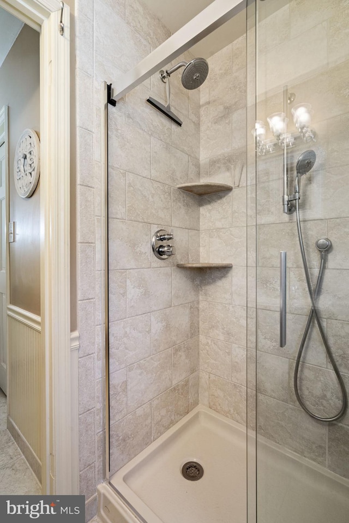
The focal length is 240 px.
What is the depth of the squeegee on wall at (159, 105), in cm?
134.4
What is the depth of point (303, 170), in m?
0.92
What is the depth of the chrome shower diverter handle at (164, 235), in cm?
137.1
